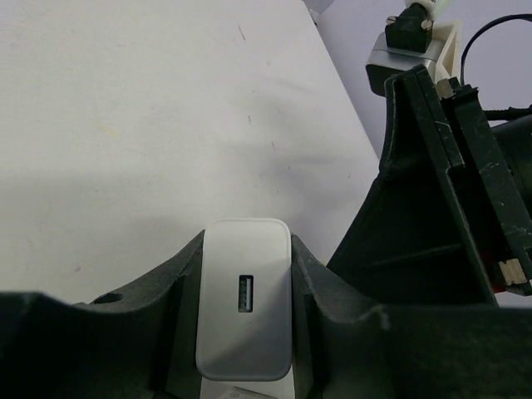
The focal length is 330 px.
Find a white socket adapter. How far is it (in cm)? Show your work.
Pixel: (244, 315)
Opposite edges: (243, 219), (243, 380)
Apparent span = 380 − 219 = 161 px
True span ≈ 5.3 cm
Depth = focal length × true span / apparent span = 330 × 5.3 / 161 = 10.9 cm
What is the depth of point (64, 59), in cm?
21.7
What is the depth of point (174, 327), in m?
0.080
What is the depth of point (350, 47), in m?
0.646
